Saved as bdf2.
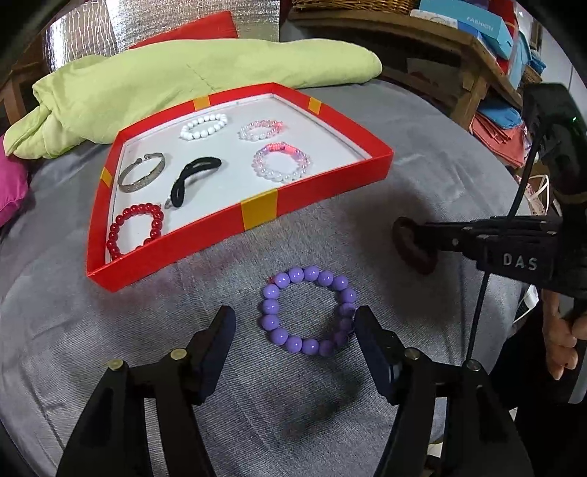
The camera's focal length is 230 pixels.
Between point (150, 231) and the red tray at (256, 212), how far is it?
Approx. 3.4 inches.
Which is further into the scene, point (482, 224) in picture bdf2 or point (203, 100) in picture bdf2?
Point (203, 100) in picture bdf2.
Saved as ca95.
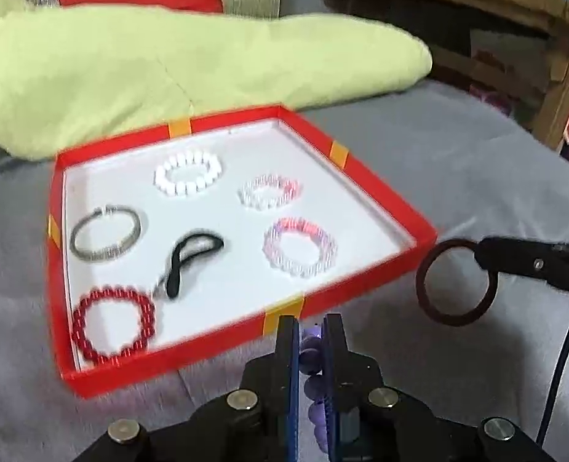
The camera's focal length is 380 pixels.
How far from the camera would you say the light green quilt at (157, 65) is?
Approx. 16.0 inches.
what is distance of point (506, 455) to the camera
Approx. 2.1 inches.
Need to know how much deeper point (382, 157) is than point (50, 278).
Approx. 7.6 inches.
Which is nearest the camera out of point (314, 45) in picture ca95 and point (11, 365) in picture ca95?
Point (11, 365) in picture ca95.
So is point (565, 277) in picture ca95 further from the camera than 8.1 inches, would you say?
No.
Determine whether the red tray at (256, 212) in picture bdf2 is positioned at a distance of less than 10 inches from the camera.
Yes.
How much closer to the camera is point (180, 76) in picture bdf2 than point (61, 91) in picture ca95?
3.8 inches.
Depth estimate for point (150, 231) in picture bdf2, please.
Approx. 5.9 inches.
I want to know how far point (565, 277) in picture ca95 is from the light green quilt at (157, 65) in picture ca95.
Approx. 17.6 inches.
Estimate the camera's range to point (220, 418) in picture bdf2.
Approx. 3.8 inches.
